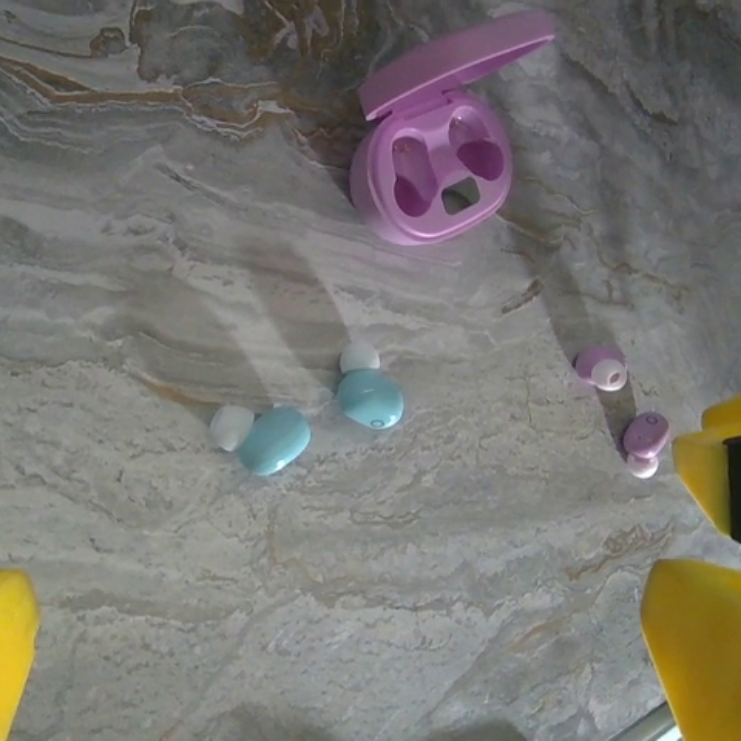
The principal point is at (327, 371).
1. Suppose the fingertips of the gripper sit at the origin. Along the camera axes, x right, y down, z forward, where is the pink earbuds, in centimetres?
[13.2, -0.6, 15.8]
